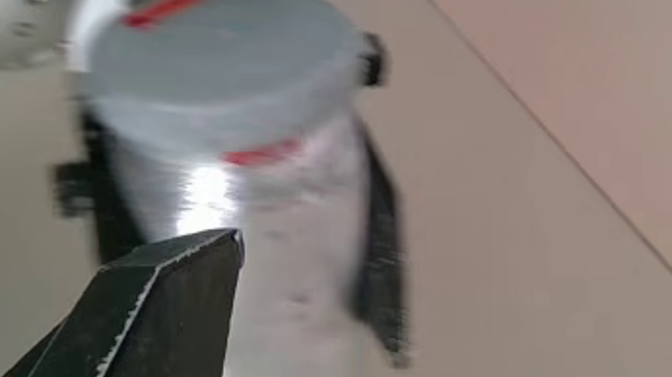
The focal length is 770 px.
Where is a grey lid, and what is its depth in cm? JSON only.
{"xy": [212, 70], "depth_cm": 13.3}
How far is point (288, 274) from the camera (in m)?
0.146
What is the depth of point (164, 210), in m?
0.140
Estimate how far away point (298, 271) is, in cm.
14.6
